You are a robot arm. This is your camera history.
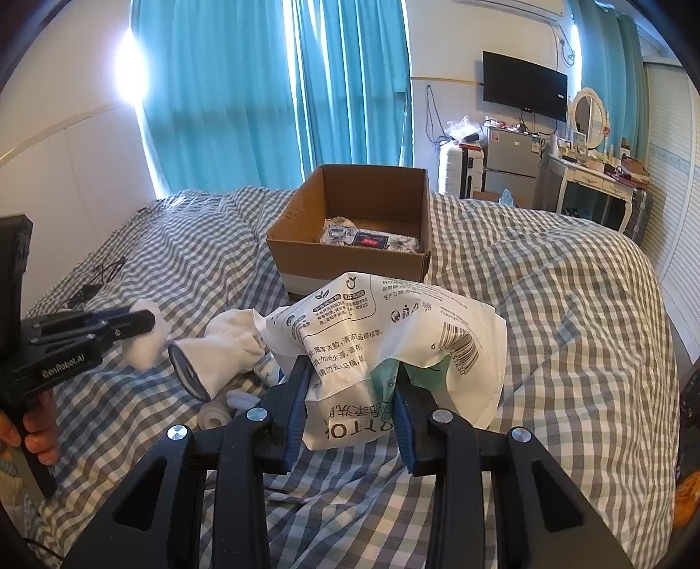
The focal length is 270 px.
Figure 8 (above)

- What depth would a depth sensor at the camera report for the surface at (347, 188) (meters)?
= 0.444
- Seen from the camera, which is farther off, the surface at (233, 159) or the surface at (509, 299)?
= surface at (233, 159)
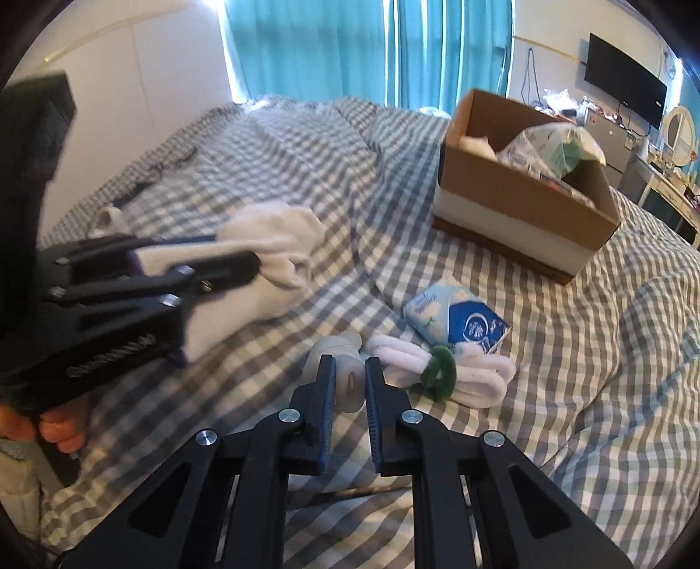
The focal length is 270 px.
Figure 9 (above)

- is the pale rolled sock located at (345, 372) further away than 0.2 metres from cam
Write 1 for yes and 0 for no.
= 0
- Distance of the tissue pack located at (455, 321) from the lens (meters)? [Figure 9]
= 0.186
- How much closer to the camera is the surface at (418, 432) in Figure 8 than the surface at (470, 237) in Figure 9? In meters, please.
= 0.194
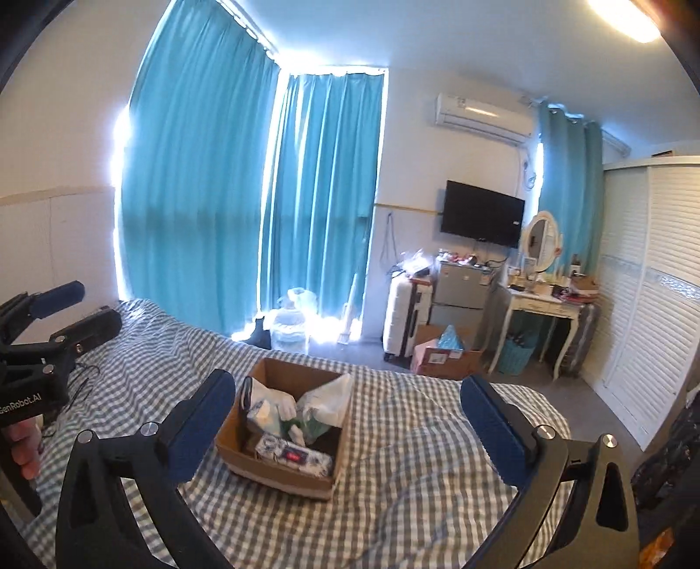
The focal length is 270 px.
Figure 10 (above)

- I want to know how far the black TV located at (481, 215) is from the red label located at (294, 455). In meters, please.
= 2.116
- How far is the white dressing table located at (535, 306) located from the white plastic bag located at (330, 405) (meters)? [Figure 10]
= 1.907
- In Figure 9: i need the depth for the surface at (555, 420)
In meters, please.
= 0.136
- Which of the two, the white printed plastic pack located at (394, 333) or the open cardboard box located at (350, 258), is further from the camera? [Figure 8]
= open cardboard box
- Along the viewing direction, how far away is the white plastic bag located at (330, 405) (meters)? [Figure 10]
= 0.415
